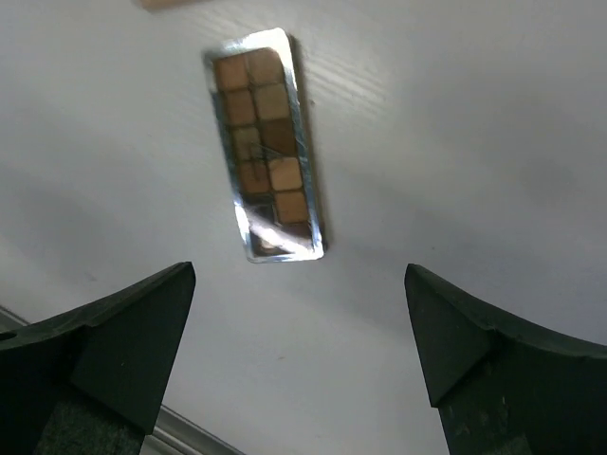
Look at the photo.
Give the true size of the long eyeshadow palette along its longest axis. Measure in cm. -> 13.3 centimeters
How far is the long eyeshadow palette from where the picture was taken (cm)? -> 20.7 centimeters
